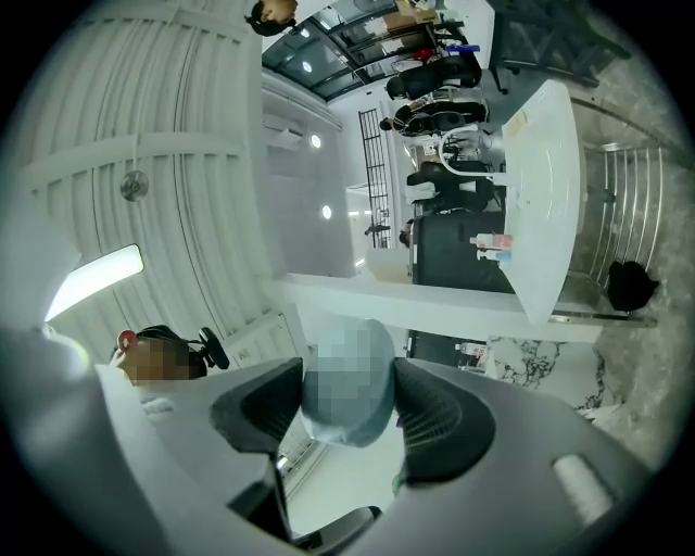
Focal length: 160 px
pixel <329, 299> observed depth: 1.25 m
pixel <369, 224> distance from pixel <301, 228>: 2.88 m
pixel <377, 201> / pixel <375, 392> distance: 6.77 m
